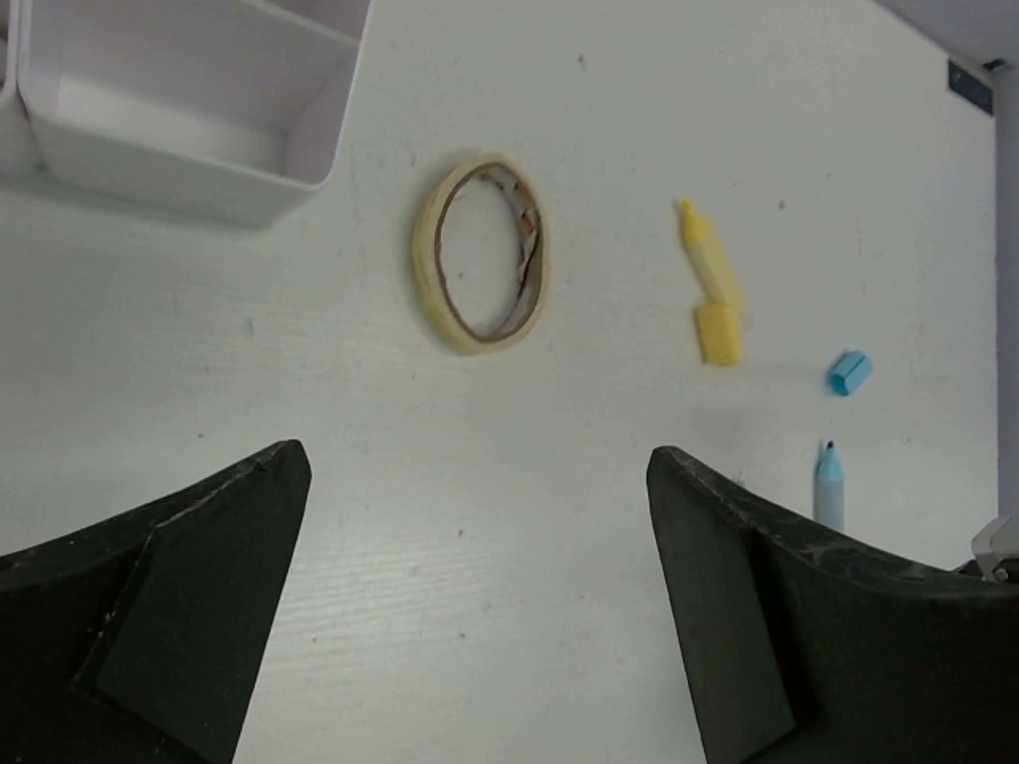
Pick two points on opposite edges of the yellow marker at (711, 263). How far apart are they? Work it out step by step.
Actual size ≈ 8.0 cm
Opposite edges: (683, 202), (732, 309)
Apparent size = √((732 − 683)² + (309 − 202)²) = 118 px
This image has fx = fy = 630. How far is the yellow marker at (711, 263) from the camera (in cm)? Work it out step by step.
Depth = focal length × actual size ÷ apparent size = 630 × 8.0 ÷ 118 = 42.7 cm
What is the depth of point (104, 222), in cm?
25.3
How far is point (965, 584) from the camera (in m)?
0.065
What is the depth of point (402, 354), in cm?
32.0
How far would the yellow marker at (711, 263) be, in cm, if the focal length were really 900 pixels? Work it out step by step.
Depth = focal length × actual size ÷ apparent size = 900 × 8.0 ÷ 118 = 61.0 cm
